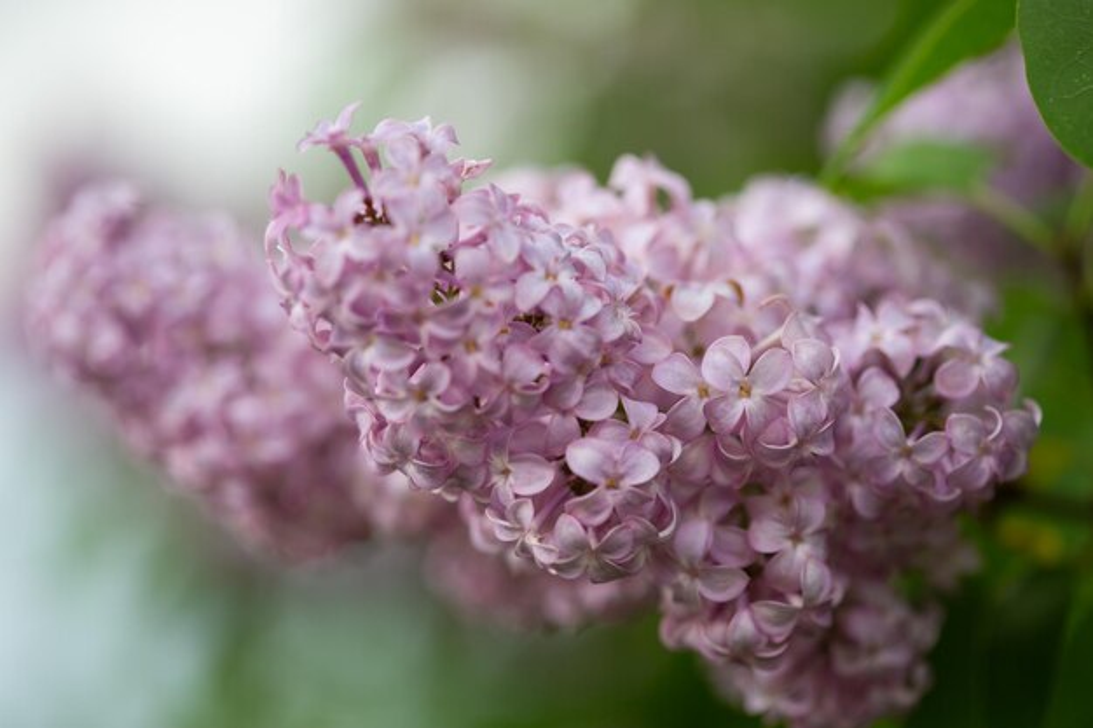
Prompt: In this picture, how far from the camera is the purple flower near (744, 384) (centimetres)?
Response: Around 30.5 cm.

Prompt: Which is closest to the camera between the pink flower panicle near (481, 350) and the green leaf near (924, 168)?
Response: The pink flower panicle.

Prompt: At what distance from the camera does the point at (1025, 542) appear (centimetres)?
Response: The camera is 37.9 cm from the point at (1025, 542).

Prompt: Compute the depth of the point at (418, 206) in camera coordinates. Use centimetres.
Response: Somewhere near 28.7 cm.

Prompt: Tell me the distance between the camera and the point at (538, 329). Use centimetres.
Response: Its depth is about 29.5 cm.

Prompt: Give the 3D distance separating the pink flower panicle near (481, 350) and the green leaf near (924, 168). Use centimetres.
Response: Estimated: 14.3 cm.

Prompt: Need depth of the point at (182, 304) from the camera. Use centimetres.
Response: About 40.0 cm from the camera.

